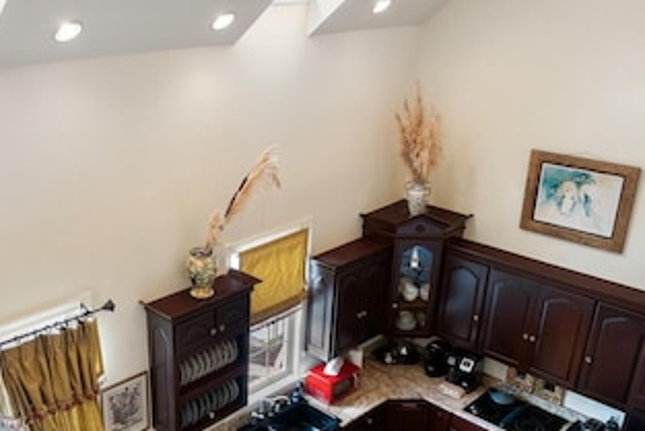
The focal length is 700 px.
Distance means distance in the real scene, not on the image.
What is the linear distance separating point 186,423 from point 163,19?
9.25ft

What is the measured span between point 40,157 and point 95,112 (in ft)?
1.50

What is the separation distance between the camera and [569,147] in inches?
232

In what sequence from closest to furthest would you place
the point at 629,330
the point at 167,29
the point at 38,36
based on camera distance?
the point at 38,36 → the point at 167,29 → the point at 629,330

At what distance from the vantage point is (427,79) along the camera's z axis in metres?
6.53

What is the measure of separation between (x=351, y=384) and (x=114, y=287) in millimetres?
2706

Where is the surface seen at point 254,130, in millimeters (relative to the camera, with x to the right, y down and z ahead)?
(-515, -616, 5244)

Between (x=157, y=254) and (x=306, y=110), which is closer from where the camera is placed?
(x=157, y=254)

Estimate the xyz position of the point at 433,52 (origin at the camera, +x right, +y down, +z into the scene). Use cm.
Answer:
(91, -138, 645)

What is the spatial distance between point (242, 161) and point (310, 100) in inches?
32.3

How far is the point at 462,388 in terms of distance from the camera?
21.3 ft

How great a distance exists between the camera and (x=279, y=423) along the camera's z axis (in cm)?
587

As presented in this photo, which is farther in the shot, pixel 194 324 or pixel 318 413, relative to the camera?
pixel 318 413

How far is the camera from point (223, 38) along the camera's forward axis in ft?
15.5

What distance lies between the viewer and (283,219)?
224 inches

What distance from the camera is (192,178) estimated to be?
4.86 meters

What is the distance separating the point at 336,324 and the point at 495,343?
1371mm

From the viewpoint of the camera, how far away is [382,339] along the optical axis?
22.9ft

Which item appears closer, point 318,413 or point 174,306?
point 174,306

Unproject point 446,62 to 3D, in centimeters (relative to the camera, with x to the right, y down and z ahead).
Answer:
(101, -128, 638)

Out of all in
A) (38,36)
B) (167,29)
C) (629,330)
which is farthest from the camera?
(629,330)

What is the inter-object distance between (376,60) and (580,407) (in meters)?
3.37

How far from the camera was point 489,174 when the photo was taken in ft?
20.8
